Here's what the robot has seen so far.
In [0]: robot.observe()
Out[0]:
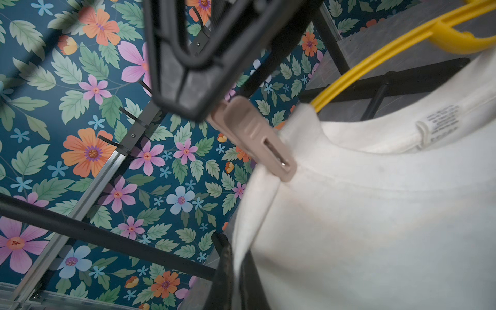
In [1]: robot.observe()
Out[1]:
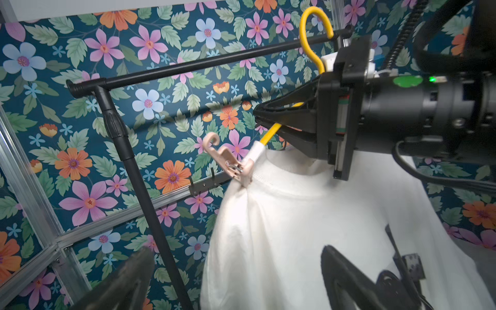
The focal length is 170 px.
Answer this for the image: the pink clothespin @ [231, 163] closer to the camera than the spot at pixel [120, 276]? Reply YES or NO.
NO
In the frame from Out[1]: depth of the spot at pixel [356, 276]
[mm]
about 68 mm
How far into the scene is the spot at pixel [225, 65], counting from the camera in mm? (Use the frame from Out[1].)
about 611 mm
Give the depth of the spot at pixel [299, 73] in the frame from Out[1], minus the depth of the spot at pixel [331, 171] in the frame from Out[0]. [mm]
607 mm
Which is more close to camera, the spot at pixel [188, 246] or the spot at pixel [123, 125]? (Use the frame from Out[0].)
the spot at pixel [123, 125]
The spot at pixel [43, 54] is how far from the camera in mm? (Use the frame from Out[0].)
about 372 mm
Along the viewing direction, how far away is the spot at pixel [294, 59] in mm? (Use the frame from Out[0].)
about 682 mm
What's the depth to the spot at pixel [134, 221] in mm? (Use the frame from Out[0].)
about 503 mm
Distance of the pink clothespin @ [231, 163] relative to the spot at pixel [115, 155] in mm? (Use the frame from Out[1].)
about 528 mm
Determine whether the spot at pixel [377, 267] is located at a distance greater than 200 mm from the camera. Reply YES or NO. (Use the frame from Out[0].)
NO
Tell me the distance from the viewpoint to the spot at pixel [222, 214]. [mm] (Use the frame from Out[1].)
about 171 mm
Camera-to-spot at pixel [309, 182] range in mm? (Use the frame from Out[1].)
about 197 mm
